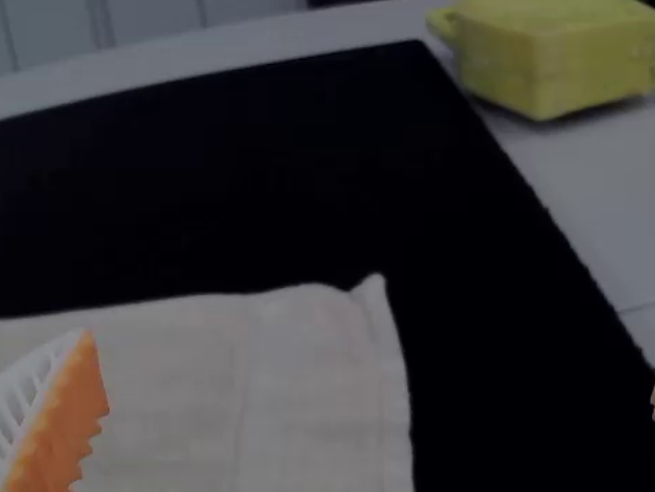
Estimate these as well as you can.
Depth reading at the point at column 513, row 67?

Approx. 63.5 cm

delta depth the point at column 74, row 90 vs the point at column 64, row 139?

Approx. 17.1 cm

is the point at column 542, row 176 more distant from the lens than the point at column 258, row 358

Yes

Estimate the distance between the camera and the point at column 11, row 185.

Approx. 67.7 cm

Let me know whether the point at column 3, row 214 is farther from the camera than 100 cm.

No

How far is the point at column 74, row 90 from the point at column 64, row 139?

Approx. 20.0 cm

